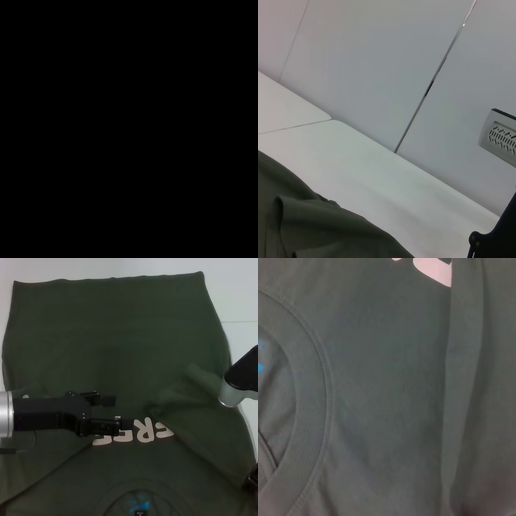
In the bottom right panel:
What distance separates the shirt near column 386, row 392 from the camera?
1. 69.6 cm 2. 38.6 cm 3. 21.4 cm
Answer: 3. 21.4 cm
From the camera, how far is the spot at pixel column 424, row 409?
1. 10.7 cm 2. 5.4 cm 3. 21.2 cm 4. 2.8 cm
Answer: 3. 21.2 cm
How far into the scene is the spot at pixel column 441, row 483, counting from the camera?
1. 31.7 cm 2. 13.6 cm 3. 20.8 cm 4. 9.0 cm
Answer: 3. 20.8 cm
So how far away from us is the spot at pixel column 368, row 314 in this picture?
1. 11.7 cm 2. 21.8 cm
Answer: 2. 21.8 cm
Can you measure the spot at pixel column 441, row 483 to the shirt near column 386, row 392?
1. 6.8 cm 2. 2.4 cm 3. 1.4 cm 4. 4.0 cm
Answer: 1. 6.8 cm
